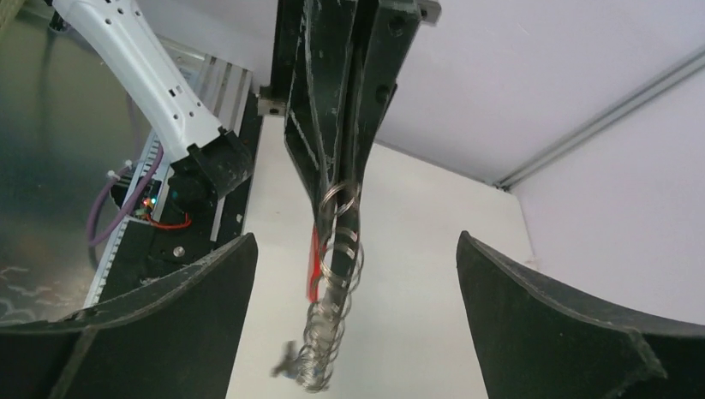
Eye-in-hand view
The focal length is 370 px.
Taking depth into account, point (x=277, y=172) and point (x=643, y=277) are 28.1 in apart.
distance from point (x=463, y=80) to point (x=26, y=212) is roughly 28.8 in
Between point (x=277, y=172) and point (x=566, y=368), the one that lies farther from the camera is point (x=277, y=172).
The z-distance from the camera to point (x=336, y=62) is 6.7 in.
